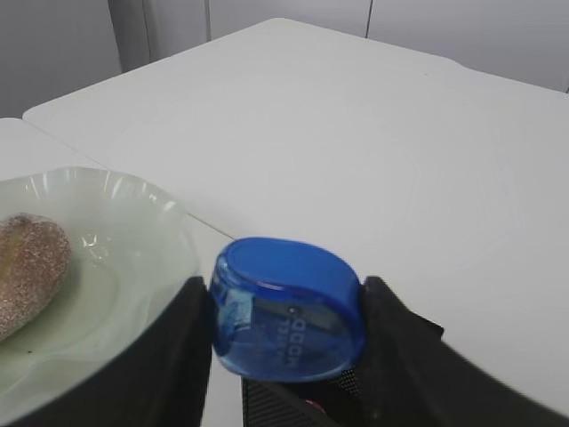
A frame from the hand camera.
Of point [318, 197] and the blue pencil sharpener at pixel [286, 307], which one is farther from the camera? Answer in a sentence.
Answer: Ranking the blue pencil sharpener at pixel [286, 307] and point [318, 197] by depth, the farther comes out as point [318, 197].
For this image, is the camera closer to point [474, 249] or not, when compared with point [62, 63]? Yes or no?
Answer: yes
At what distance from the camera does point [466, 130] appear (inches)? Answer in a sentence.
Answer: Relative to the camera, point [466, 130] sits at a depth of 23.9 inches.
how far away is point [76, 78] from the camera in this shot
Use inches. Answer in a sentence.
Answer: Point [76, 78] has a depth from the camera of 48.8 inches.
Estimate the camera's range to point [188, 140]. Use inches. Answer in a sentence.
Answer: From the lens, point [188, 140] is about 22.1 inches away.
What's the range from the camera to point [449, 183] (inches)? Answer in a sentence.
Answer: The camera sees point [449, 183] at a depth of 19.8 inches.
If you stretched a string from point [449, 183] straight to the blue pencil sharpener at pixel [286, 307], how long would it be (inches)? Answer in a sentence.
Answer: Going straight from point [449, 183] to the blue pencil sharpener at pixel [286, 307] covers 17.5 inches.
